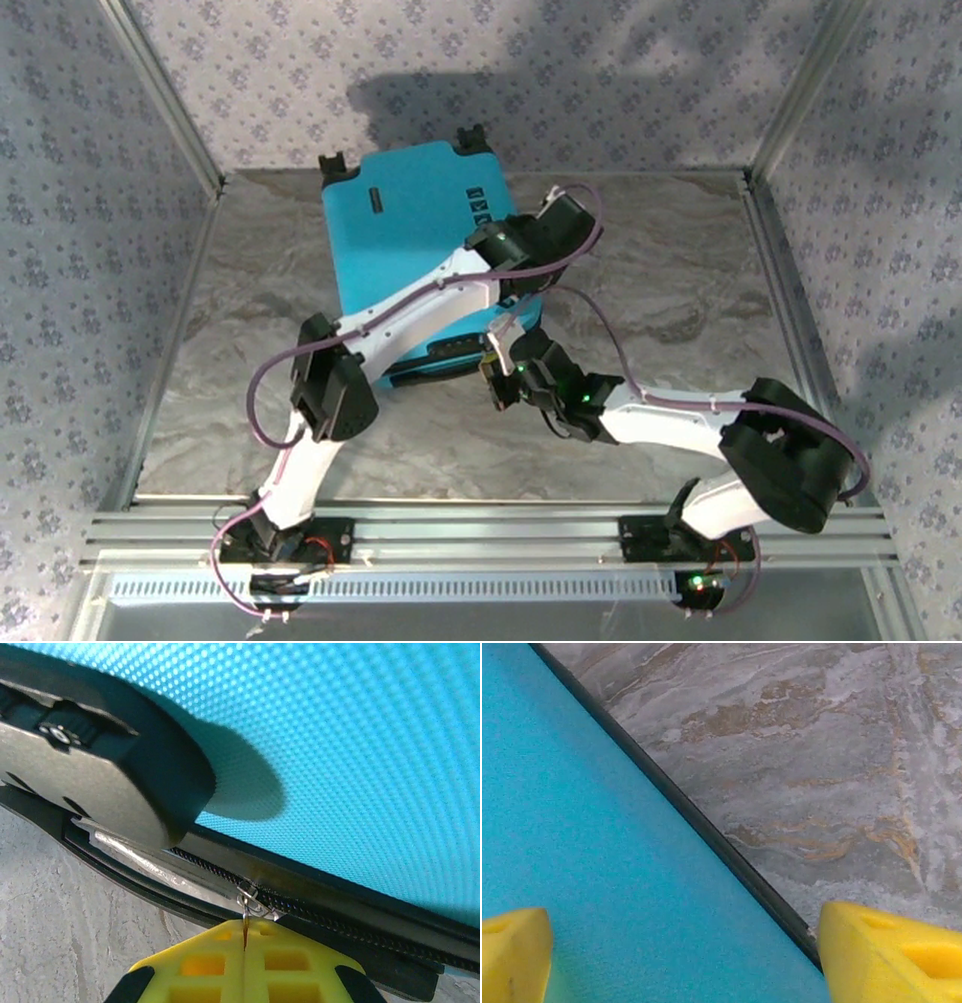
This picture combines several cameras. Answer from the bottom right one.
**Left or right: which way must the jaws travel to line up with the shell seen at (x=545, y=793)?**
left

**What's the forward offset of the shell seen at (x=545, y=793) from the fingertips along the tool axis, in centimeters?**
approx. 4.2cm

